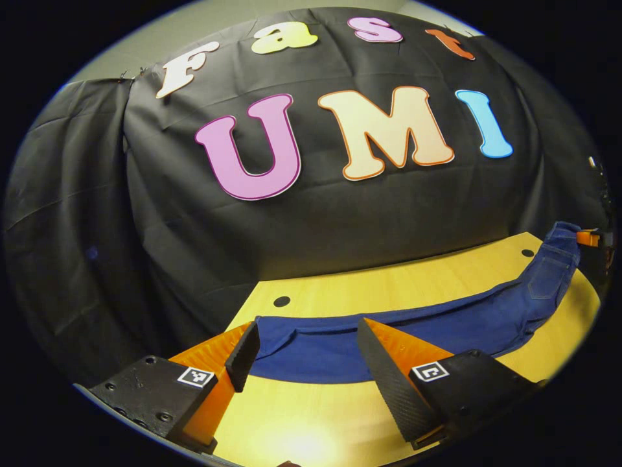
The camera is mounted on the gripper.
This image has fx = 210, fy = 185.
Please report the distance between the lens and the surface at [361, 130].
17.5 in
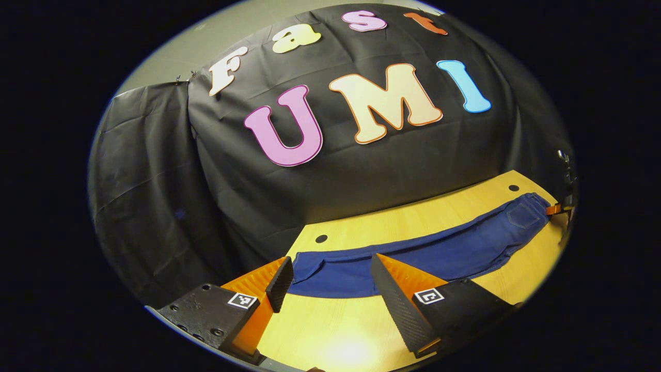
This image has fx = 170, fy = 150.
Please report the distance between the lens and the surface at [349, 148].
21.4 in
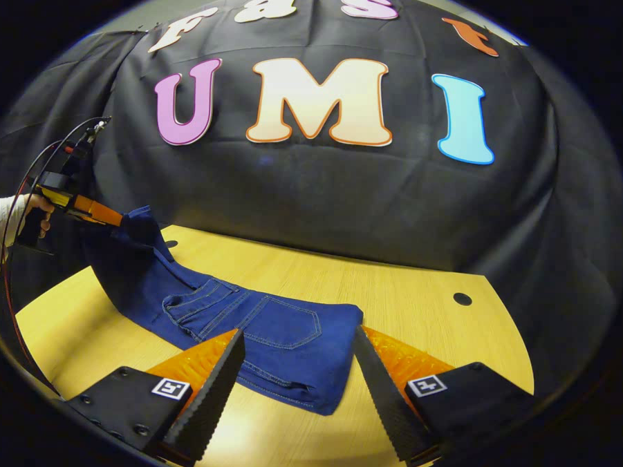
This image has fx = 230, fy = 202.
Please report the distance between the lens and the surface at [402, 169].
18.8 in
